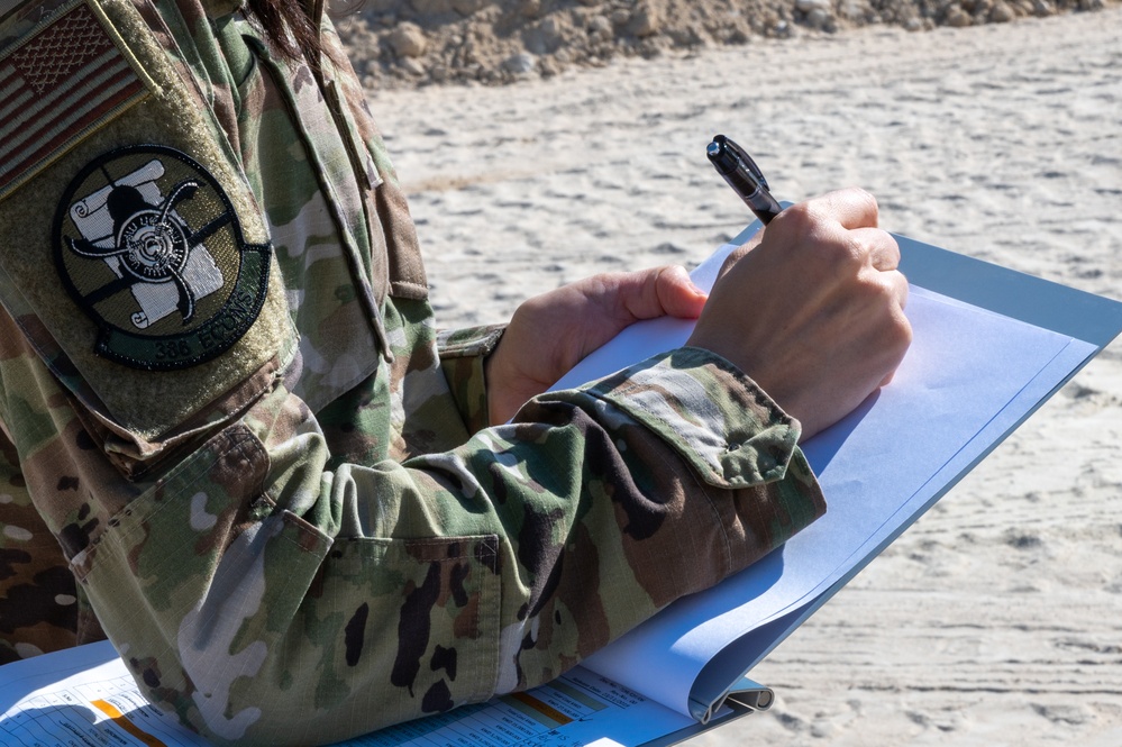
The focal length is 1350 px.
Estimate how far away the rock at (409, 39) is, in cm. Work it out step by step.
Endpoints: (387, 39), (426, 39)
Real size ≈ 19.8 cm
Apparent size = 426 - 387 = 39 px
Depth = focal length * real size / apparent size = 1350 * 19.8 / 39 = 685.4 cm
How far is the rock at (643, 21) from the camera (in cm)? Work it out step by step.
Endpoints: (645, 0), (645, 37)
Real size ≈ 19.5 cm
Apparent size = 37 - 0 = 37 px
Depth = focal length * real size / apparent size = 1350 * 19.5 / 37 = 711.5 cm
